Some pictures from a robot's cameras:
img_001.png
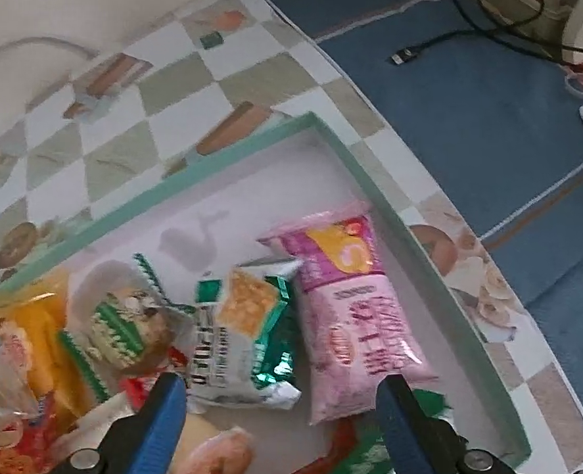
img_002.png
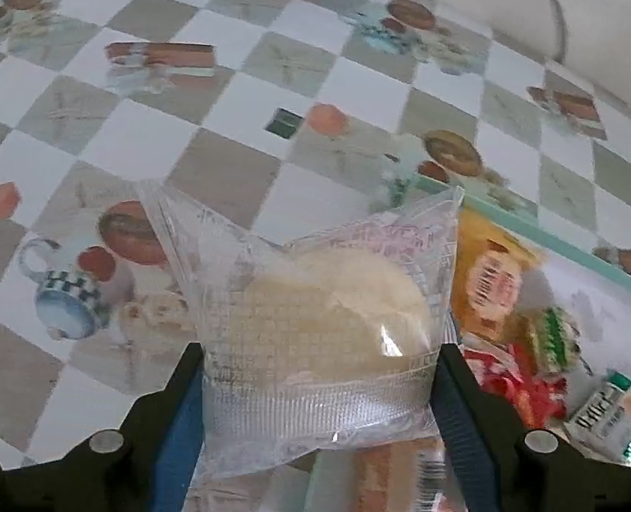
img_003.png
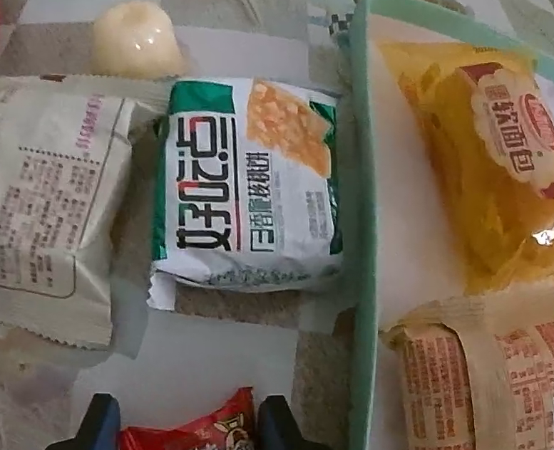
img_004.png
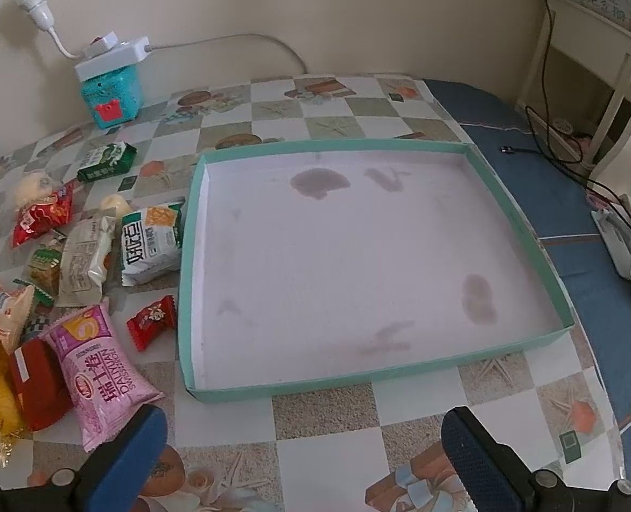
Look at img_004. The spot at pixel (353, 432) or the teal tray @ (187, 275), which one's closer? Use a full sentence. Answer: Between the teal tray @ (187, 275) and the spot at pixel (353, 432), the one that comes first in depth is the spot at pixel (353, 432).
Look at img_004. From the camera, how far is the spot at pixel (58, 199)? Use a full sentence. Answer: Measured from the camera, the spot at pixel (58, 199) is 28.8 centimetres away.
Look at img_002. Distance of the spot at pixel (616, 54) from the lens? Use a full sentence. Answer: Along the camera's viewing axis, the spot at pixel (616, 54) is 40.3 centimetres out.
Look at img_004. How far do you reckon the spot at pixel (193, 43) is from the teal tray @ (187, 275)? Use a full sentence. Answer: The distance separating the spot at pixel (193, 43) and the teal tray @ (187, 275) is roughly 42.1 centimetres.
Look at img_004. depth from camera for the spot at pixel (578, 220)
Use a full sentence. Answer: The spot at pixel (578, 220) is at a depth of 32.8 centimetres.
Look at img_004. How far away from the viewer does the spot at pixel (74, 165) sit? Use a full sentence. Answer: From where the picture was taken, the spot at pixel (74, 165) is about 36.3 centimetres away.
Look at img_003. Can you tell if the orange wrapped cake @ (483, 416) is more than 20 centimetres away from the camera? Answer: no
